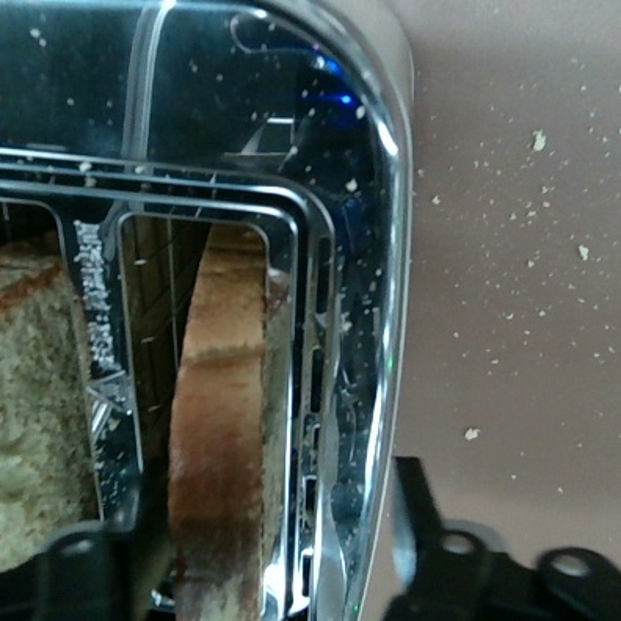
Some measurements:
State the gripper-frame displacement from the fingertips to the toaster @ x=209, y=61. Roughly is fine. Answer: 1 cm left, then 11 cm up, then 3 cm back
